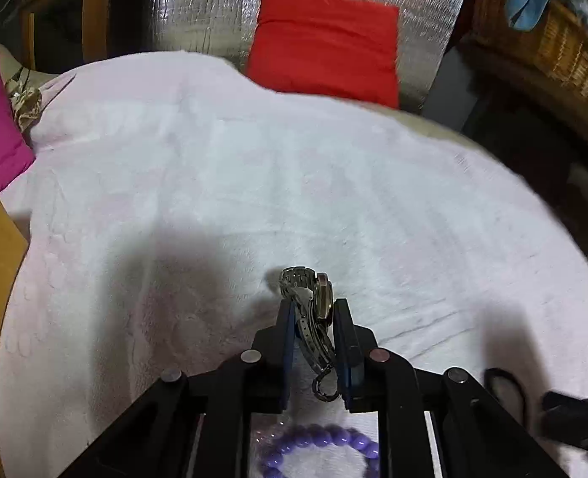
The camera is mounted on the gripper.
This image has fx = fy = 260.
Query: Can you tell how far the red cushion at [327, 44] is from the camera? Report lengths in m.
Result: 0.506
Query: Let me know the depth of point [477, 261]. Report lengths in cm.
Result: 19.0
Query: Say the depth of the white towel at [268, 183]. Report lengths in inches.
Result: 8.8
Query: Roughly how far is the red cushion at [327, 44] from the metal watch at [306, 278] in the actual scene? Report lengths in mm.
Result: 627
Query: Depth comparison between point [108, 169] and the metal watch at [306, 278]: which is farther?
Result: point [108, 169]
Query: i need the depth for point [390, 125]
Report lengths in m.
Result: 0.367
